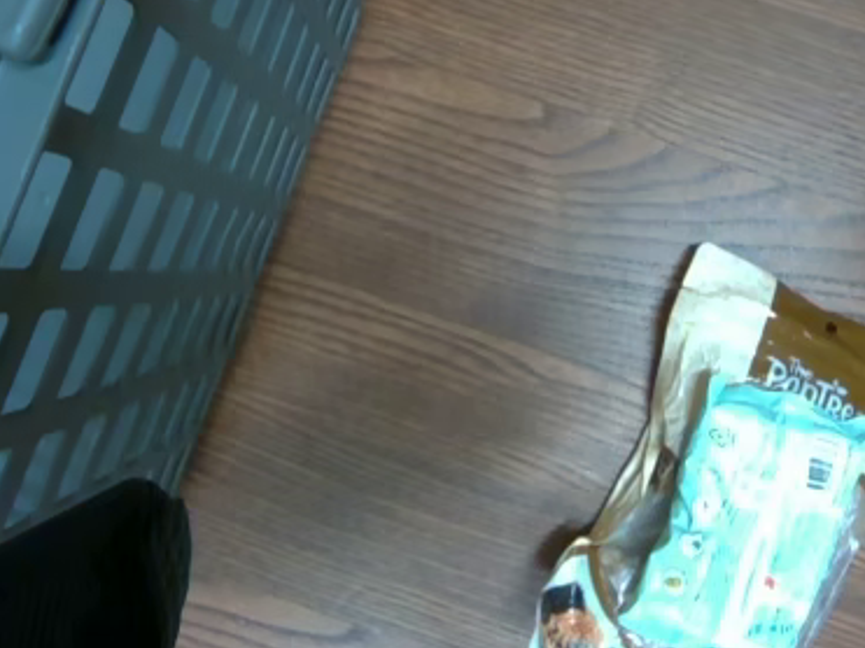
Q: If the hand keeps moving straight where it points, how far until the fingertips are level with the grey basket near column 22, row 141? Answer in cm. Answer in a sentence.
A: The approach depth from the fingertips to the grey basket near column 22, row 141 is about 6.4 centimeters.
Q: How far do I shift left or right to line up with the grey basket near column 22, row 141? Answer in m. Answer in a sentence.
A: The left/right gap between the gripper fingers and the grey basket near column 22, row 141 measures 0.095 meters to the left.
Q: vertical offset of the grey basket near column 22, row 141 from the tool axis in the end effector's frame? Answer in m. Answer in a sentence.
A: The up/down move of the end effector in its own frame that lines it up with the grey basket near column 22, row 141 is 0.030 meters up.
